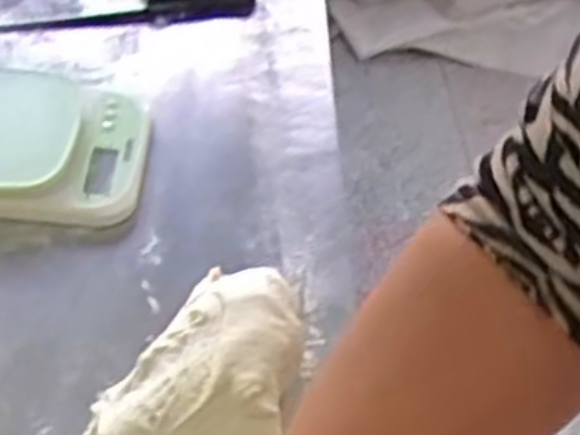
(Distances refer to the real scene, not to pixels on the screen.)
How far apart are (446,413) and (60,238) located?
0.423m

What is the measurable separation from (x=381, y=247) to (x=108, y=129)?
1.039 metres

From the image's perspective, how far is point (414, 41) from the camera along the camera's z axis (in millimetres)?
2145

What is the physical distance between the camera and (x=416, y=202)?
1886 mm

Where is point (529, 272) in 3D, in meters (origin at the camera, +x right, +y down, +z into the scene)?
(0.083, 0.020, 0.355)

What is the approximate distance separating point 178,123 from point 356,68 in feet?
4.404

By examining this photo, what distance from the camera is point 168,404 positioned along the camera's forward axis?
56.1 cm

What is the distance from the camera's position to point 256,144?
80.5 centimetres

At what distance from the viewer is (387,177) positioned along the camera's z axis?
6.200 feet

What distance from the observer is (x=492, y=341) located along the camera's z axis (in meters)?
0.362

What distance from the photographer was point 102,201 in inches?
28.37

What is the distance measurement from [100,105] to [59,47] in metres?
0.110

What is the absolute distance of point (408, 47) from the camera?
2147 millimetres

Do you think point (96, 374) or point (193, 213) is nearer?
point (96, 374)

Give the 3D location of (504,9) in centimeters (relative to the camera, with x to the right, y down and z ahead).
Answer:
(44.3, -43.8, 216.0)

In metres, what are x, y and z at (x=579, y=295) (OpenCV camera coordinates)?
(0.099, 0.028, 0.355)

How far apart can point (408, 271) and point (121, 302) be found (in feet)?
1.121

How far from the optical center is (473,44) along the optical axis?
215.8 cm

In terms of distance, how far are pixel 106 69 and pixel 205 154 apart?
0.145 meters
